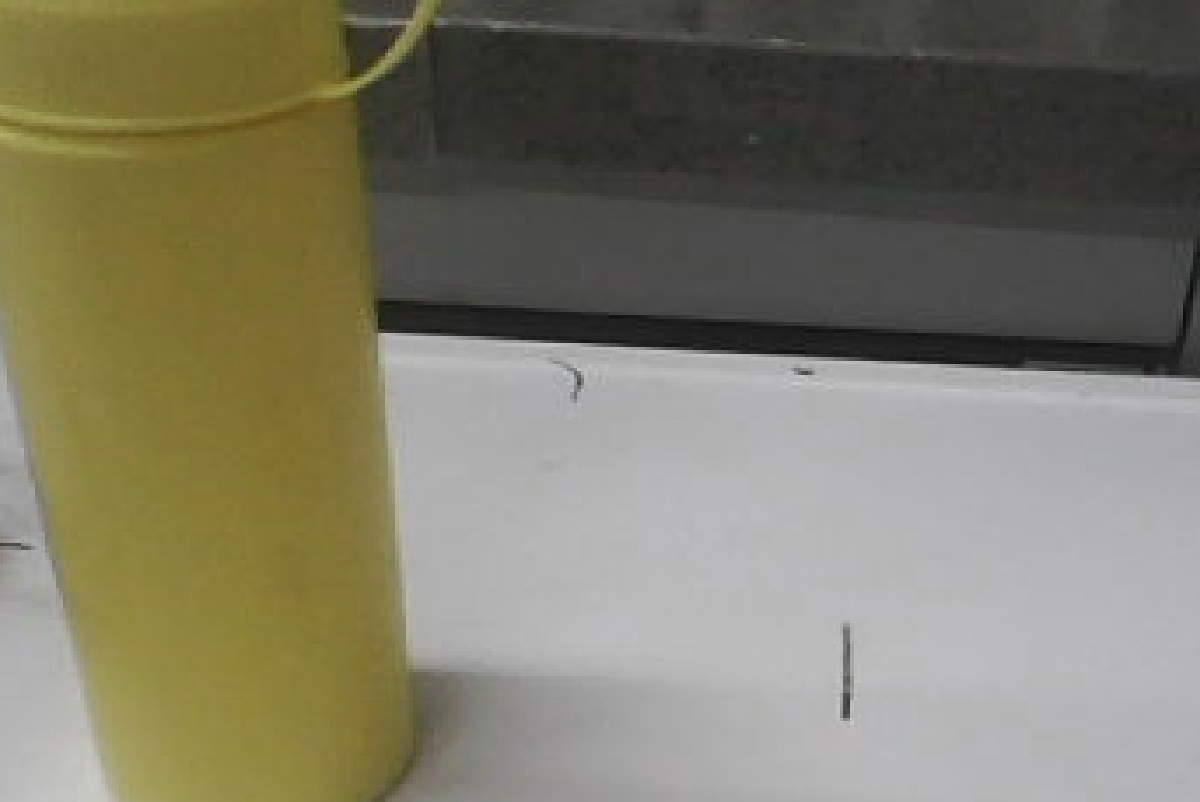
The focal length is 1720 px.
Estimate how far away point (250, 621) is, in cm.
30.9
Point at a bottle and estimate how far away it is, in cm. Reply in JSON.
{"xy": [141, 43], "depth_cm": 24.9}
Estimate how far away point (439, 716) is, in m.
0.38
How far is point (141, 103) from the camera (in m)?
0.25
